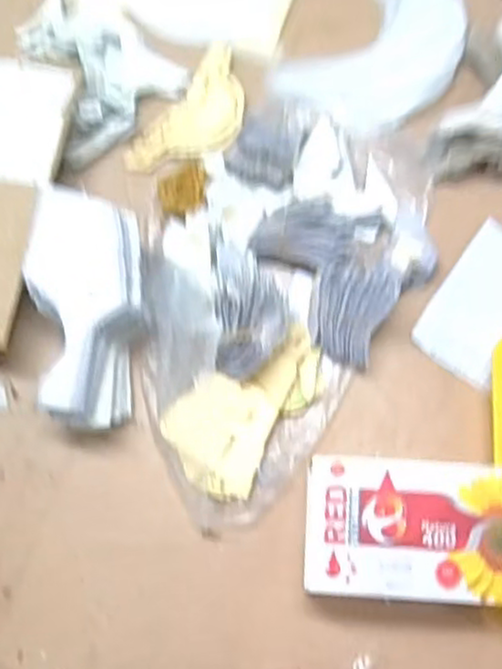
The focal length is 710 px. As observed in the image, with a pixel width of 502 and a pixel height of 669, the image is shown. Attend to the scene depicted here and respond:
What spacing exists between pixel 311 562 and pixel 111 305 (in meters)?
0.270

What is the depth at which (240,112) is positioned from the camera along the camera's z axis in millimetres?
729

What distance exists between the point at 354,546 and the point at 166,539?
17.3 cm

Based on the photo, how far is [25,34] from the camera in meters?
0.738

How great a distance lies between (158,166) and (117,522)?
0.348 metres

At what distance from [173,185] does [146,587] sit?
37.2cm

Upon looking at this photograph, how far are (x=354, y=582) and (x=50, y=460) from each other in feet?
0.956

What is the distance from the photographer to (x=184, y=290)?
2.069 feet

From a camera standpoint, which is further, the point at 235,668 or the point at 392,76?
the point at 392,76

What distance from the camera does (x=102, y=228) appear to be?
0.619 metres

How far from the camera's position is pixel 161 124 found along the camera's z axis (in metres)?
0.734

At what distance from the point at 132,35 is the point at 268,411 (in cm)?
41.6

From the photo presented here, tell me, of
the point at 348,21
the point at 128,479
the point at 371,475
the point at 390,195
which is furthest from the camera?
the point at 348,21

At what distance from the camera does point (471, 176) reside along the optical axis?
28.30 inches

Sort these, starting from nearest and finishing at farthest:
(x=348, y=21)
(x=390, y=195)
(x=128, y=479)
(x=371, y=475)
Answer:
(x=371, y=475) → (x=128, y=479) → (x=390, y=195) → (x=348, y=21)

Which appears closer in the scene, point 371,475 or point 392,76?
point 371,475

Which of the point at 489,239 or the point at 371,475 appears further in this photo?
the point at 489,239

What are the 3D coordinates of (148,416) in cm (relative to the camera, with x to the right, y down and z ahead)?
(-9.3, 7.5, 64.8)

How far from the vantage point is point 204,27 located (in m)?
0.770

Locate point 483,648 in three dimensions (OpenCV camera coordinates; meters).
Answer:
(0.196, 0.265, 0.588)

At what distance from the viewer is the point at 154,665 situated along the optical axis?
0.591 metres

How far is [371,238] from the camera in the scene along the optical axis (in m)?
0.693

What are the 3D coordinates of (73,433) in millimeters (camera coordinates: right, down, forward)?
(-162, 90, 642)
